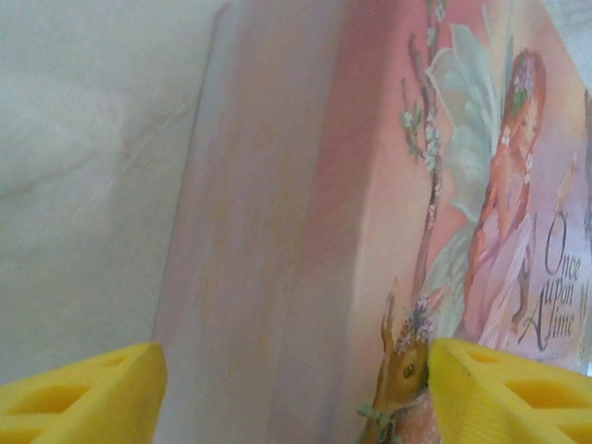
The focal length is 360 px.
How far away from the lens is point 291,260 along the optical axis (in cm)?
7.7

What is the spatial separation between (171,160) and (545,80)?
12.6 cm

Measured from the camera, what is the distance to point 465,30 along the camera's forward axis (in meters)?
0.084

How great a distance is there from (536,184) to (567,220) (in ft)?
0.133

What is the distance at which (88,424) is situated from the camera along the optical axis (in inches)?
2.39

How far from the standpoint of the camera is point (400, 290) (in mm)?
76

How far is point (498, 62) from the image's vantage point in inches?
3.71

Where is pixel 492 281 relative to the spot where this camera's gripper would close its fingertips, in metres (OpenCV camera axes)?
(0.058, -0.018, 0.012)

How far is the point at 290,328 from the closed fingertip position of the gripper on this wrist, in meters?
0.023

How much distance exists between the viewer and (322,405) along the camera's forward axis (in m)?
0.069

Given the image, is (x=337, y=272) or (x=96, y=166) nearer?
(x=337, y=272)

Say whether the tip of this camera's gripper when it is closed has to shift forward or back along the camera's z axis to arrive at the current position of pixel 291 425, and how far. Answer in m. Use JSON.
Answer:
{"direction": "back", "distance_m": 0.021}

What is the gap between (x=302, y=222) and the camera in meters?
0.077

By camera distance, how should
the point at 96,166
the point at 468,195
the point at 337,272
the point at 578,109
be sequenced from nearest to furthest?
the point at 337,272, the point at 468,195, the point at 96,166, the point at 578,109

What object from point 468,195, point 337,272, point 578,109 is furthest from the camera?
point 578,109

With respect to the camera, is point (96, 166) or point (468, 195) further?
point (96, 166)

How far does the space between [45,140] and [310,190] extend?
81 millimetres

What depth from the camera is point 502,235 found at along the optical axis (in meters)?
0.105

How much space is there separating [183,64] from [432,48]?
0.086 meters

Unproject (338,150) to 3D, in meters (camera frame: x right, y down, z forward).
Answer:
(0.010, -0.015, 0.073)

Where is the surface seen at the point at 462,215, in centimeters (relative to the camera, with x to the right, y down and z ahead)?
(4.2, -0.2, 9.0)

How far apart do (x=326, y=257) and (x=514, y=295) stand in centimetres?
8.2

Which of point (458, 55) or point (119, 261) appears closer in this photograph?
point (458, 55)

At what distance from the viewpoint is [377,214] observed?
71 mm

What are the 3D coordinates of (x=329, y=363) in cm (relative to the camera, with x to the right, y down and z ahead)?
(0.7, 2.6, 6.8)

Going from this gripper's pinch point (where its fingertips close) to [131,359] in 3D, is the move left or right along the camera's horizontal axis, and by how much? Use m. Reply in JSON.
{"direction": "left", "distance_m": 0.036}

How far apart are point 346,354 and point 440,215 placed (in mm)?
39
